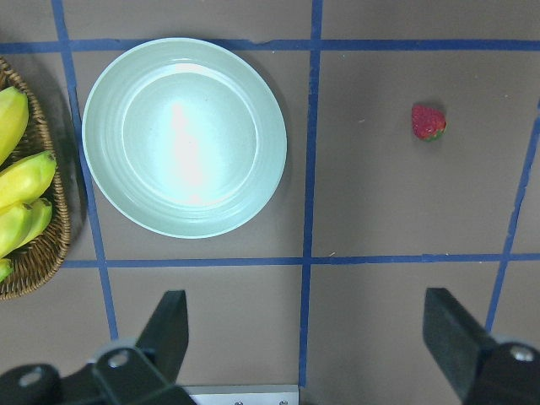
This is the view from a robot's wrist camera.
| the strawberry depth | 38 cm |
| the strawberry width estimate | 3 cm |
